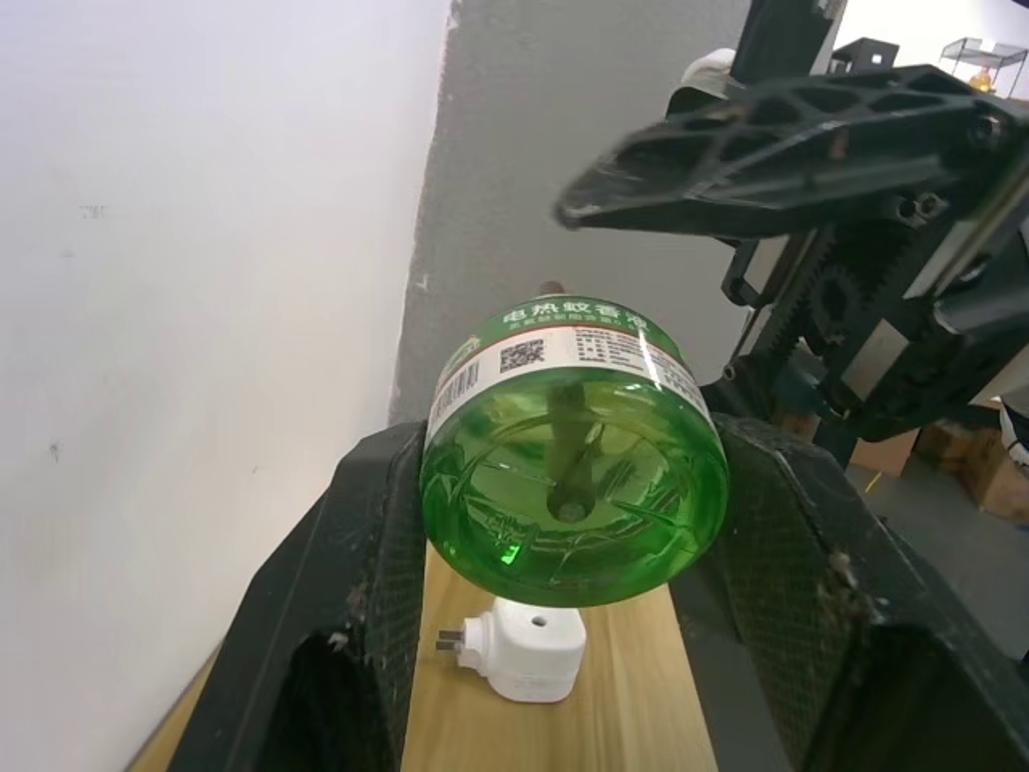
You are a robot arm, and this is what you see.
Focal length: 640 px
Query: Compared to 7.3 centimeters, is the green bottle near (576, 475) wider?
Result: No.
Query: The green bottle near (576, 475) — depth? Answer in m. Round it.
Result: 0.09 meters.
